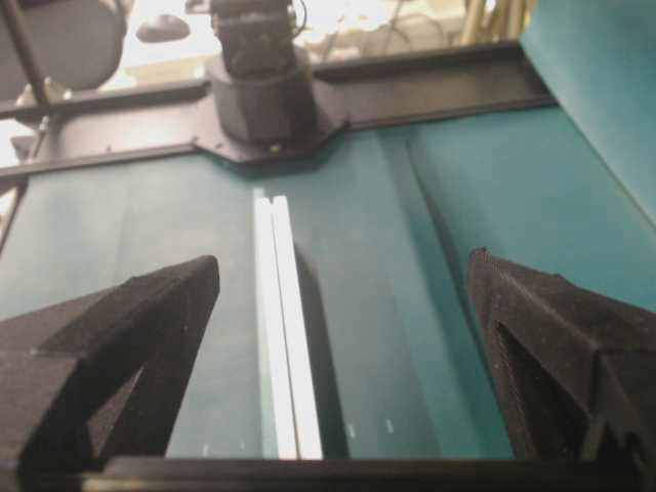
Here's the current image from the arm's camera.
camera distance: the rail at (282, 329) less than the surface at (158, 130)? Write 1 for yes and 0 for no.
1
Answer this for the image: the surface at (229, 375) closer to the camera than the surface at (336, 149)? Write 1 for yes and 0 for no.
1
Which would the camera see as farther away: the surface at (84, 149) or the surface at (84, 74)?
surface at (84, 74)
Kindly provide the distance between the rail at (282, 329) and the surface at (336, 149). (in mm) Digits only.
318
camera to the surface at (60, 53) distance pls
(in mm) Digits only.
1591
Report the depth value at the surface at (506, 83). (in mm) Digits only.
901
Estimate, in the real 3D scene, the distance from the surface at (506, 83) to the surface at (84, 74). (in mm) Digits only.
1023
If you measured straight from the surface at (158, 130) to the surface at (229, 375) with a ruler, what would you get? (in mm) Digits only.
429
